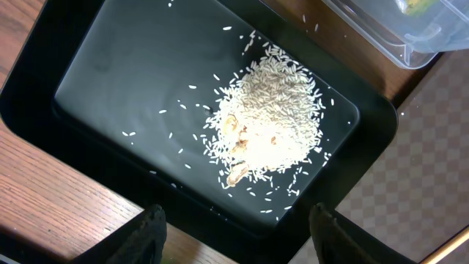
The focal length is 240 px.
TCP lateral offset to the black tray @ (243, 233)	Right 0.8 centimeters
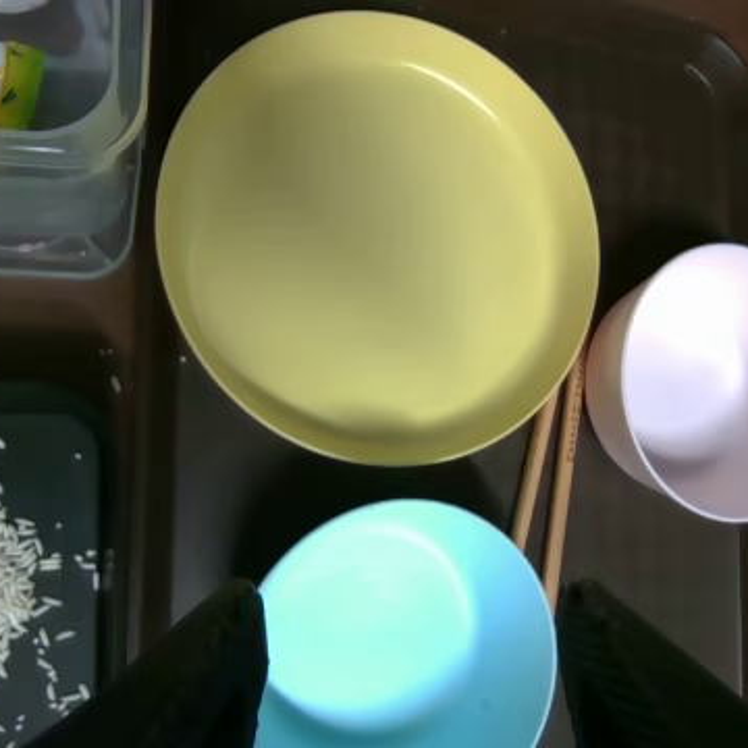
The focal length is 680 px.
TCP lateral offset to the yellow plate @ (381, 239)	Left 1.0 centimeters
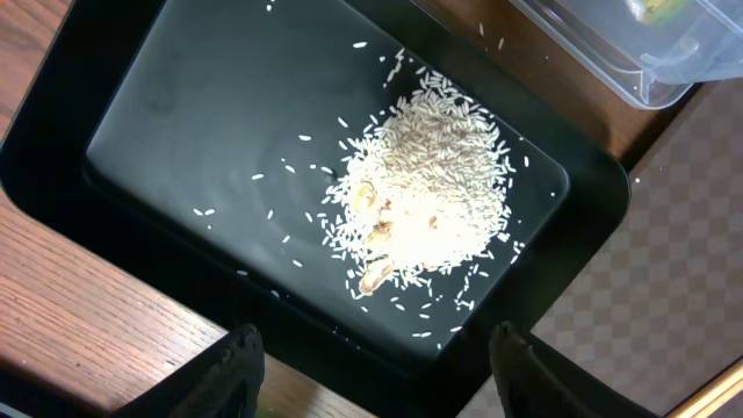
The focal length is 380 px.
TCP lateral offset to the black tray @ (346, 346)	Left 1.7 centimeters
